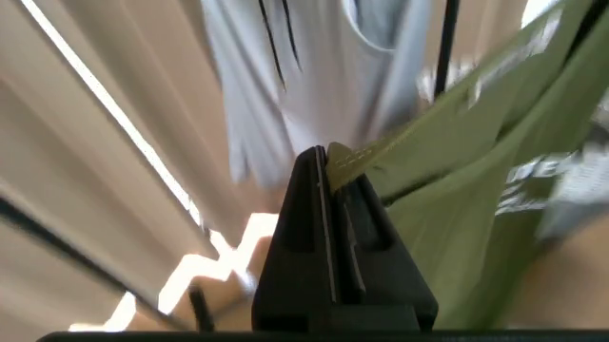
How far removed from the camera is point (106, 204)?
657 mm

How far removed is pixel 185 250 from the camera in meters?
0.844

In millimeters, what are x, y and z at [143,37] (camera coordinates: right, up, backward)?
(-254, 215, -500)

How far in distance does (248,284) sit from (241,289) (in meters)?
0.026

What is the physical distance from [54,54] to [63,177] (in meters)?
0.240

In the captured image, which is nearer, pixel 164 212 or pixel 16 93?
pixel 16 93

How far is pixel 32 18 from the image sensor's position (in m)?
0.415

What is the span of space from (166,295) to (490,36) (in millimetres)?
1244

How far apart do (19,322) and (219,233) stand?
483 millimetres

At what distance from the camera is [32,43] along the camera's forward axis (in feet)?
1.406

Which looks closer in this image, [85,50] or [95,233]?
[85,50]

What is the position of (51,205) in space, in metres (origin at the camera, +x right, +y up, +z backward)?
(-0.475, -0.067, -0.591)

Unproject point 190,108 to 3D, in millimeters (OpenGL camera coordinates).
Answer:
(-216, 121, -612)

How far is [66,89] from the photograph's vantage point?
48.1 centimetres

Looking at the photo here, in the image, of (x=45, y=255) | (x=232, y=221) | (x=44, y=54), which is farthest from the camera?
(x=232, y=221)

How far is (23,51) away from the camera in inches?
16.94

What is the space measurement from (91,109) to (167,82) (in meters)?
0.130

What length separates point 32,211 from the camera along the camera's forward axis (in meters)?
0.574

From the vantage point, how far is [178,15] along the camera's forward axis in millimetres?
506

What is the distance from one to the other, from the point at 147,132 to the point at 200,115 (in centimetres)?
10.3

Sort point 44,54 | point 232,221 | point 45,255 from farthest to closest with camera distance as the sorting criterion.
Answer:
1. point 232,221
2. point 45,255
3. point 44,54

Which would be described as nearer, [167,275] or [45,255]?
[45,255]

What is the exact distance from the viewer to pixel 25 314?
2.342ft
